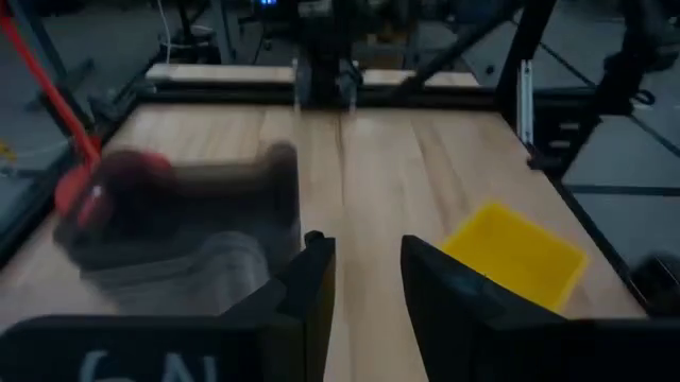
closer to camera (the surface at 521,275 vs the surface at 347,334): The surface at 347,334.
closer to camera (the surface at 221,93 vs the surface at 469,231): The surface at 469,231.
closer to camera (the surface at 636,166 vs the surface at 340,160): The surface at 340,160.
the surface at 505,233 depth estimate: 40.5 centimeters.
straight-line distance the surface at 469,231 to the surface at 221,93: 57.1 centimeters.
